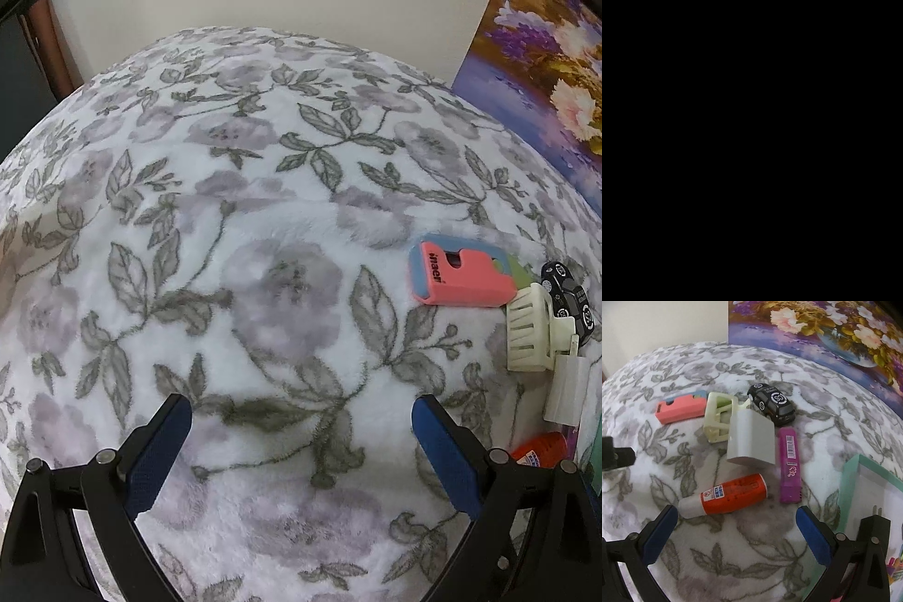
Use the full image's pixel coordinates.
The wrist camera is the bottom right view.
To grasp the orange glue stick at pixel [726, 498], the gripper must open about 2.3 centimetres.
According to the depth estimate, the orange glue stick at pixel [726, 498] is 10.6 centimetres from the camera.
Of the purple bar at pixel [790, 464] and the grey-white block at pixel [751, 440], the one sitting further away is the purple bar.
